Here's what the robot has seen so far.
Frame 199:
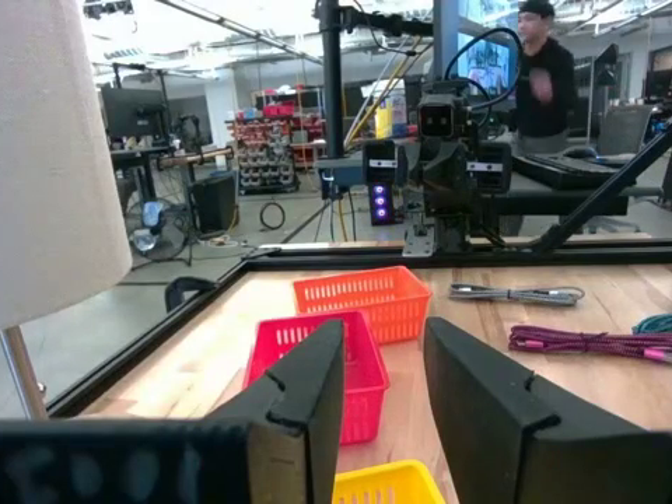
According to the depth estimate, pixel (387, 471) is 23.8 centimeters from the camera.
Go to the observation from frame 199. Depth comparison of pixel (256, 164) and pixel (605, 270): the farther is pixel (256, 164).
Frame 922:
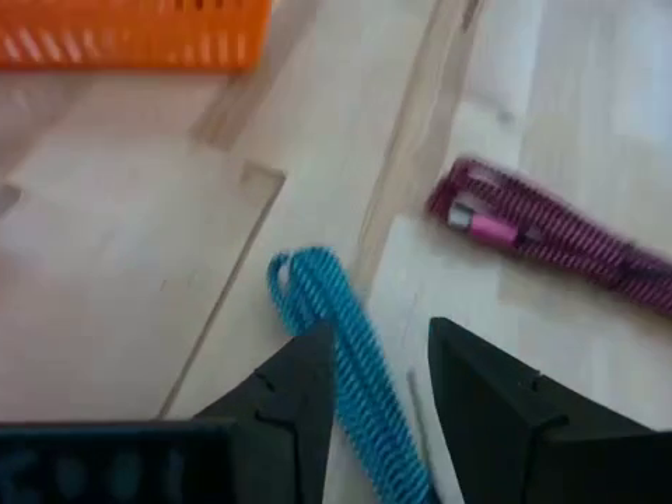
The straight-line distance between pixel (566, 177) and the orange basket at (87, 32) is 20.0 centimeters.
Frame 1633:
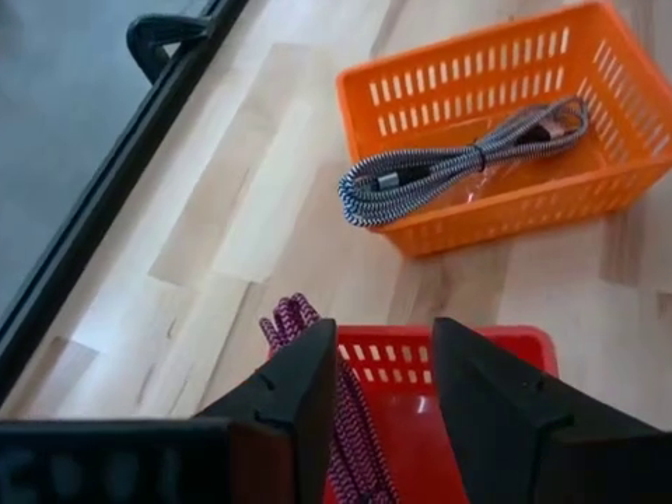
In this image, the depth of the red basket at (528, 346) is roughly 17.0 centimeters.
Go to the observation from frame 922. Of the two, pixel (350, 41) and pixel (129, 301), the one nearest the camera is pixel (129, 301).
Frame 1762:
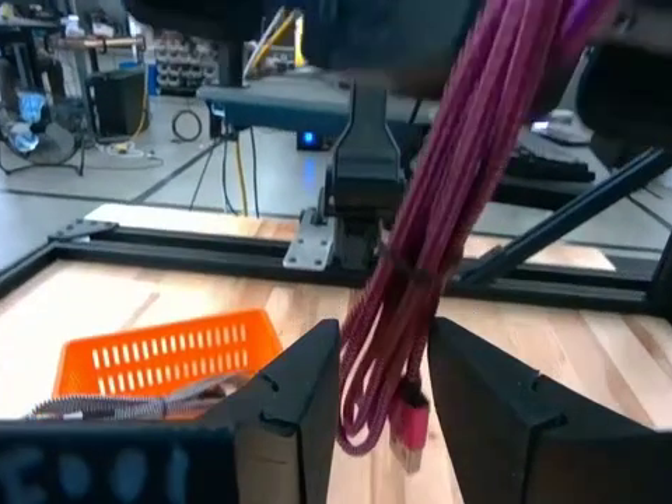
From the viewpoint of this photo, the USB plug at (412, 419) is 11.5 centimeters away.
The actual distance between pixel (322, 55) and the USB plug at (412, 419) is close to 9.9 centimeters.
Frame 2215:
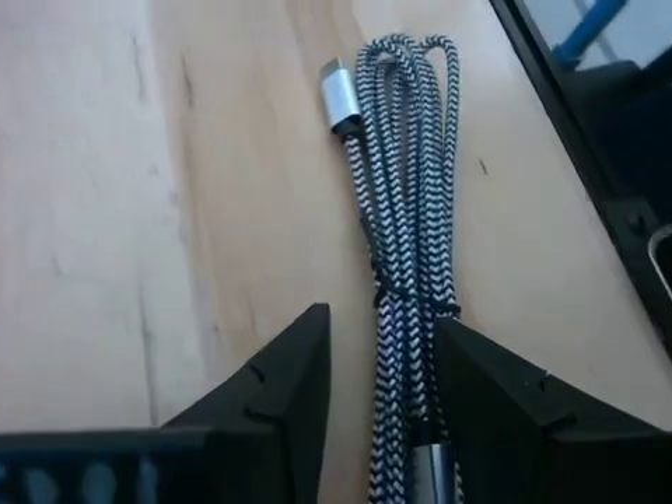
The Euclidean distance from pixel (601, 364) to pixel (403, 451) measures 7.4 centimeters.
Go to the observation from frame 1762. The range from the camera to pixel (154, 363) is 36.1 centimeters.
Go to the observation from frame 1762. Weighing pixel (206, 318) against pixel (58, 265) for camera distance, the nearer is pixel (206, 318).
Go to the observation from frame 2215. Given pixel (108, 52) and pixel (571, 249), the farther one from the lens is pixel (571, 249).
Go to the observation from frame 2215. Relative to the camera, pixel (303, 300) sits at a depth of 11.2 centimeters.
